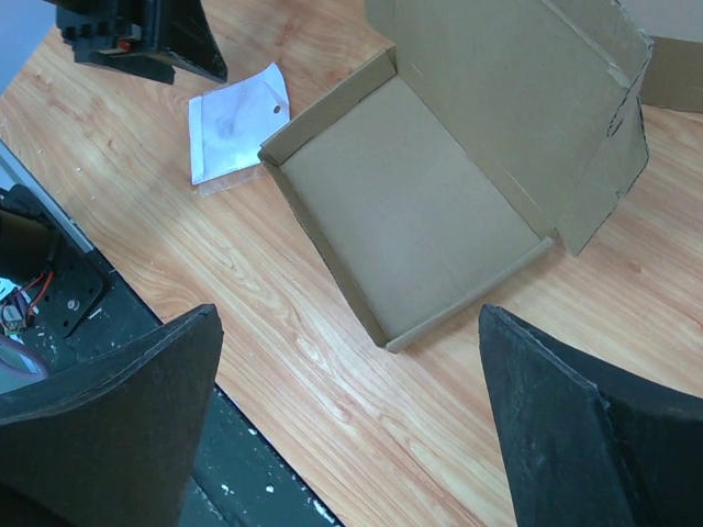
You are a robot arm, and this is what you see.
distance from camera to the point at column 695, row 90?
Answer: I'd estimate 0.298 m.
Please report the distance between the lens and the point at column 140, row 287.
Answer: About 0.440 m from the camera.
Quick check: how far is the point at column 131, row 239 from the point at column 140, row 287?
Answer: They're about 0.051 m apart.
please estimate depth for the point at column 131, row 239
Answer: Somewhere near 0.457 m.
